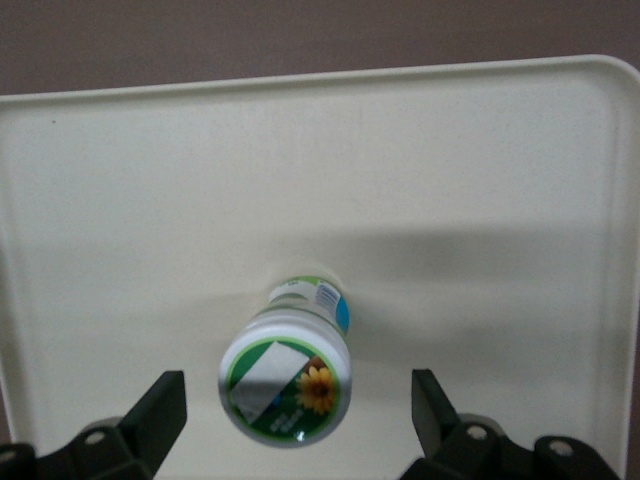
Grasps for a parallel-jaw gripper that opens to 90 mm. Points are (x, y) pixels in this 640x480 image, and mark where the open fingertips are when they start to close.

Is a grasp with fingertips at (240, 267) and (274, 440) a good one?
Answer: Yes

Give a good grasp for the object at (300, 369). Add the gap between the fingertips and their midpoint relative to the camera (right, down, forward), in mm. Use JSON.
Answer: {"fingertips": [[216, 327], [372, 379]], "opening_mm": 77, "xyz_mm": [-14, 53, 180]}

